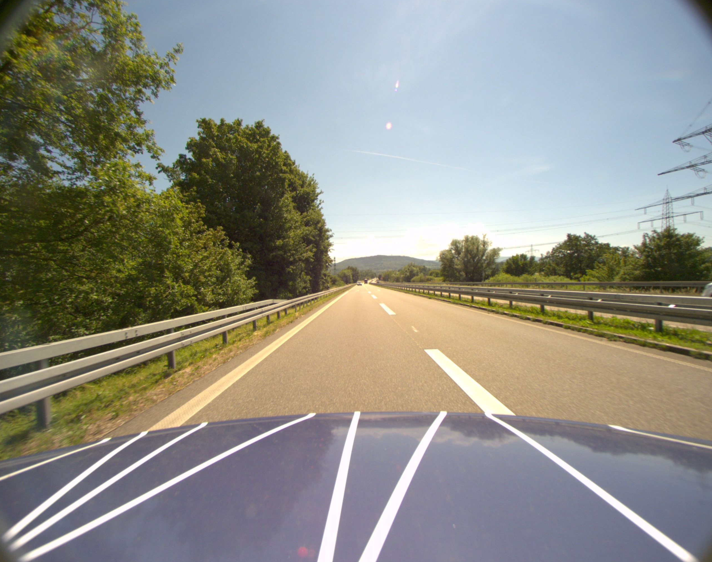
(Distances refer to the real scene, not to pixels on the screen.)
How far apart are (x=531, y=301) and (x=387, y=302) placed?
35.2 ft

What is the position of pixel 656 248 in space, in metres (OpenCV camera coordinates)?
(30.91, -3.32, 26.16)

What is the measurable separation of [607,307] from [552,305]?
1.43 meters

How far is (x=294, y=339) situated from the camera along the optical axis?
7508mm

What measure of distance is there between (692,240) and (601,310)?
107 feet

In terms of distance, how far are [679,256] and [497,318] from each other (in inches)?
1180

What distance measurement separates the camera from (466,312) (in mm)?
12290

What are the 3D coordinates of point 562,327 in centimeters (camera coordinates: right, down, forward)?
(616, 140, 756)

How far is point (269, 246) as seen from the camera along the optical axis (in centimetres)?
1772

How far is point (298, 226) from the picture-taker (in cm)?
2043

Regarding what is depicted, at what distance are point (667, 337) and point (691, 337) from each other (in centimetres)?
44

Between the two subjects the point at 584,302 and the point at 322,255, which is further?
the point at 322,255

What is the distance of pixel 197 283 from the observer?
9724 mm

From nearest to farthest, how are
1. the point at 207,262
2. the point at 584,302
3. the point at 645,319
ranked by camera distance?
the point at 645,319 < the point at 584,302 < the point at 207,262

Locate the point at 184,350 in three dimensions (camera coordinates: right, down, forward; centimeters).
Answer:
(-331, 134, 490)

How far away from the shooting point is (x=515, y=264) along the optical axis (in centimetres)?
7506

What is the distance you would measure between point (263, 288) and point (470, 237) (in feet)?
219

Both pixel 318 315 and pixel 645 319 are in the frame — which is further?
pixel 318 315

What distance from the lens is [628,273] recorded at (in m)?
28.9

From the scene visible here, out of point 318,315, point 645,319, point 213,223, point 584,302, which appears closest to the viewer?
point 645,319

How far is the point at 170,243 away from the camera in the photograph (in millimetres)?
7751

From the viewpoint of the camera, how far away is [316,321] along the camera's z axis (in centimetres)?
1095
